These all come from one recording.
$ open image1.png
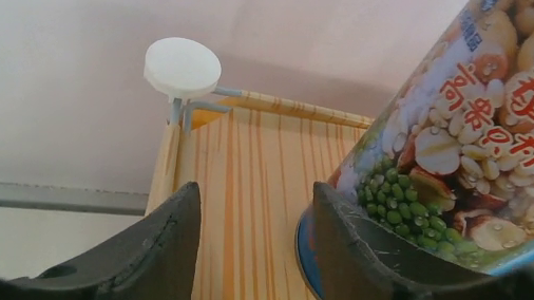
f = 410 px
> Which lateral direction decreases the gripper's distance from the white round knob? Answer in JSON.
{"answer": "left"}
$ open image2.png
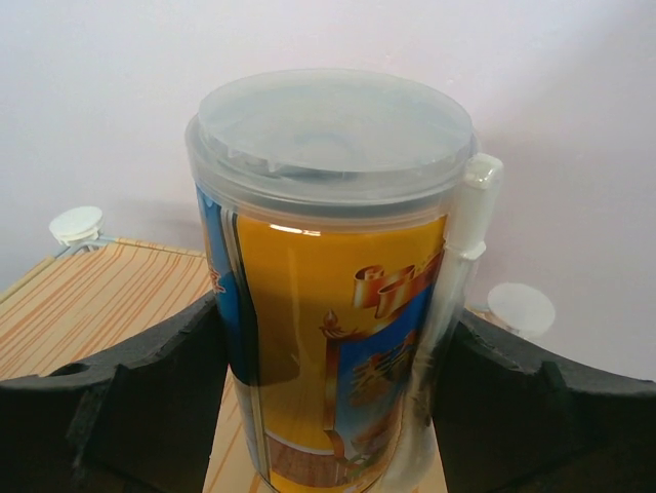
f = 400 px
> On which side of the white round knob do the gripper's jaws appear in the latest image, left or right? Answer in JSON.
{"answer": "right"}
